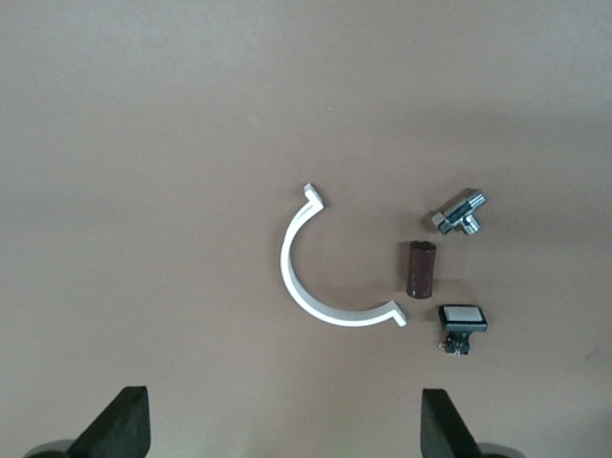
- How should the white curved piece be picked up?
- Grip it gently across its narrow band, near the middle of the curve.
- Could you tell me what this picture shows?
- A white curved piece, a shiny metal fitting, a dark brown cylinder and a black part with a pale top lie on a plain brownish surface, with two dark gripper fingers at the bottom edge.
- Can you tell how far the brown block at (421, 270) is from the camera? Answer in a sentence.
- Along the camera's viewing axis, the brown block at (421, 270) is 51.0 cm out.
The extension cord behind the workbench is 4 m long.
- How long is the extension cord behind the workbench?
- 4 m
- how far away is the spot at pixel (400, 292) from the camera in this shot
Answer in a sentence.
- Looking through the camera, the spot at pixel (400, 292) is about 54.8 cm away.
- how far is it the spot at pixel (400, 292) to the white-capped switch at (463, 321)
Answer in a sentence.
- The 3D distance between the spot at pixel (400, 292) and the white-capped switch at (463, 321) comes to 7.8 cm.
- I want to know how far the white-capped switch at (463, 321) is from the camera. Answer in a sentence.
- The white-capped switch at (463, 321) lies at roughly 52.3 cm from the camera.
